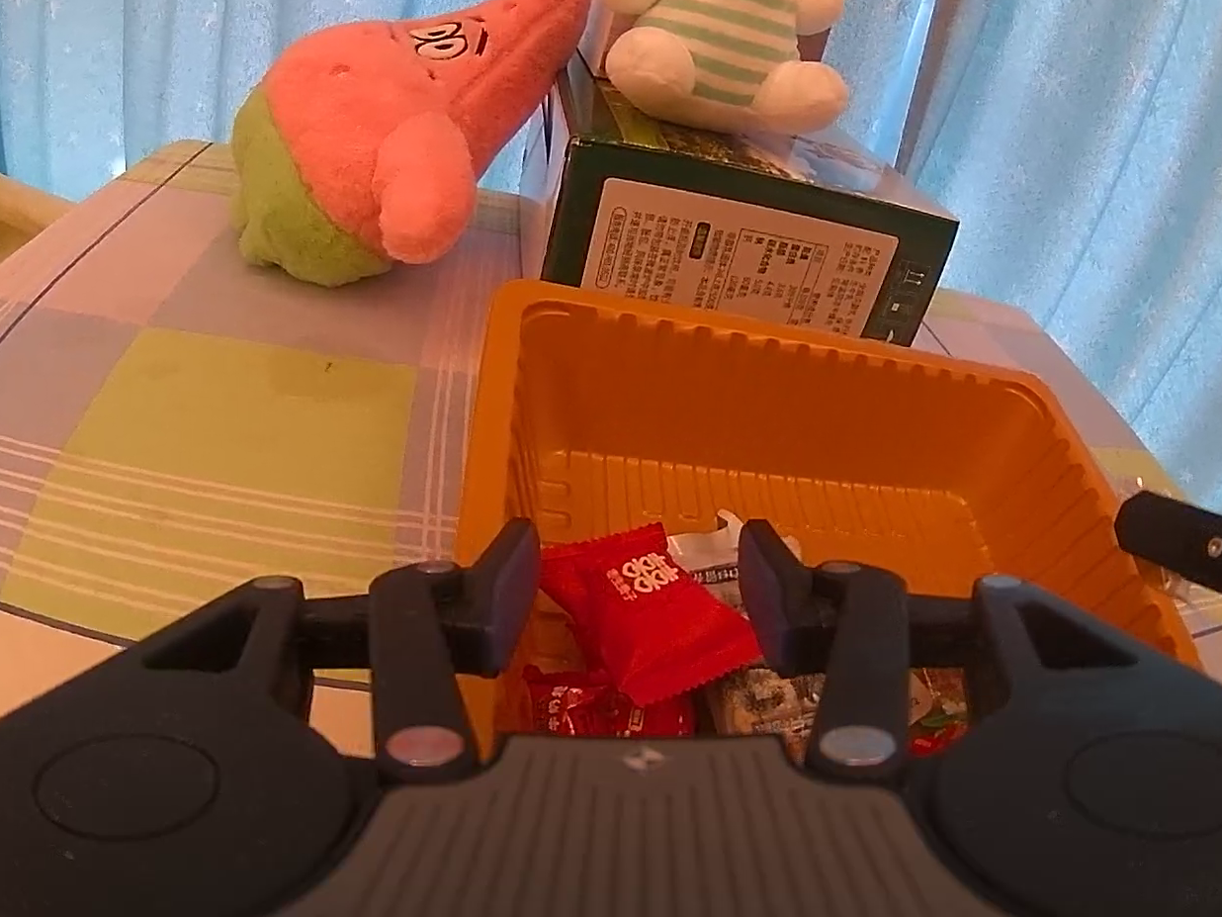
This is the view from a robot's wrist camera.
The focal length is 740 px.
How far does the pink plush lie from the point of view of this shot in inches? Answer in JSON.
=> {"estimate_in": 13.8}
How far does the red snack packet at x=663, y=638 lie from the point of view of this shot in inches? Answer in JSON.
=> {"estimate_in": 7.6}
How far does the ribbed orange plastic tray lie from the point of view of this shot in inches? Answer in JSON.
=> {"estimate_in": 12.3}
